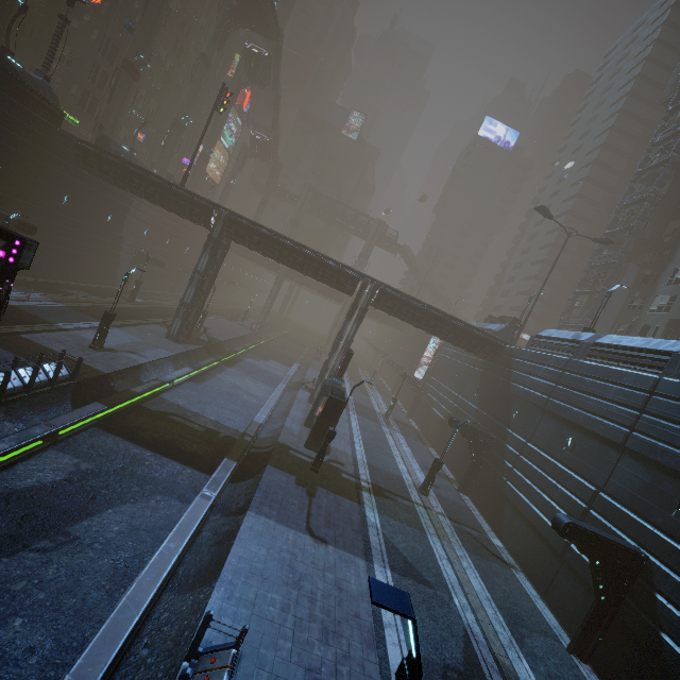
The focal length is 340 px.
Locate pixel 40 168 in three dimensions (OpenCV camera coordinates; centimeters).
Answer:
(-2245, -1288, 2552)

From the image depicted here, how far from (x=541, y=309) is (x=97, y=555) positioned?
65.4m

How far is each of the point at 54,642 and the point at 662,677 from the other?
59.4 feet

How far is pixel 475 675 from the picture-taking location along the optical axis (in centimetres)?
1052

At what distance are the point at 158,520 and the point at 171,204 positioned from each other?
976 inches

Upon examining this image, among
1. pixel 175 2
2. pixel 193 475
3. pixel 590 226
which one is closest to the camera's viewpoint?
pixel 193 475

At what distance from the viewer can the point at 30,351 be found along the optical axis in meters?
17.2

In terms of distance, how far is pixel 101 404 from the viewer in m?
16.2

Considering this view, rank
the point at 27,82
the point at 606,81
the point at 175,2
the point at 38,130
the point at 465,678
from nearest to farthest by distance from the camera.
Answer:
1. the point at 465,678
2. the point at 27,82
3. the point at 38,130
4. the point at 175,2
5. the point at 606,81

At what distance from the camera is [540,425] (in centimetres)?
2170

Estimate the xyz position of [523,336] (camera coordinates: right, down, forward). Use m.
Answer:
(28.49, -0.58, 52.84)

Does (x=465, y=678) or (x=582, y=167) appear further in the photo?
(x=582, y=167)

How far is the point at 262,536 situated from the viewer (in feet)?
39.8

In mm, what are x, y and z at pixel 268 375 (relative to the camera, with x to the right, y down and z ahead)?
(-7805, 3873, 37000)

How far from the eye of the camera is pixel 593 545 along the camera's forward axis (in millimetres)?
12859

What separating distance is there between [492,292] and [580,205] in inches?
834

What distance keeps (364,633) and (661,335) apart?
3830cm

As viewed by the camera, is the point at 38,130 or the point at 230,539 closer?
the point at 230,539

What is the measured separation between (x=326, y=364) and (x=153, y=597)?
21748 millimetres

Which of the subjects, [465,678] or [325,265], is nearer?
[465,678]

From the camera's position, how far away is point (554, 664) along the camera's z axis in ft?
41.0

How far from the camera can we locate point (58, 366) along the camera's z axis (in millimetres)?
14875

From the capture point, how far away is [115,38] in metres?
37.2
